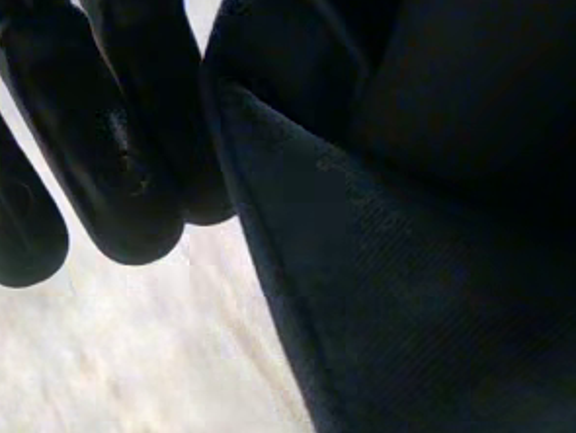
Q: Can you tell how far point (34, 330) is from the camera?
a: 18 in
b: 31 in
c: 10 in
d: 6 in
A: b
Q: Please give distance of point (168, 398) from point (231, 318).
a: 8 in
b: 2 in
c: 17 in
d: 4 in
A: d
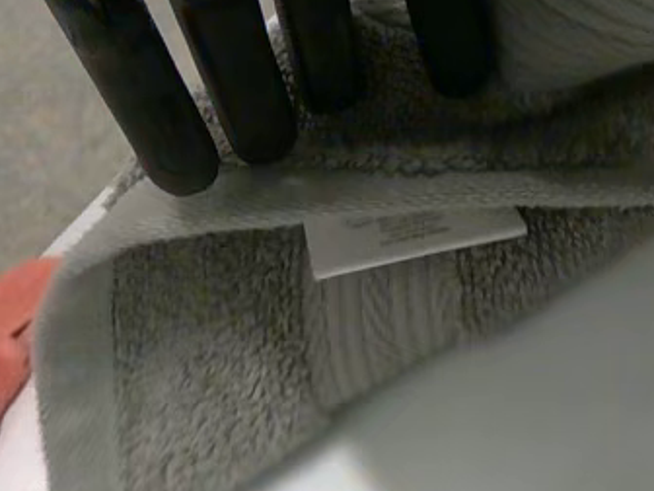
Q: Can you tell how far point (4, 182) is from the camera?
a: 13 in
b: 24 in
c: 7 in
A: b
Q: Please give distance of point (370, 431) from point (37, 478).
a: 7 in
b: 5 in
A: a
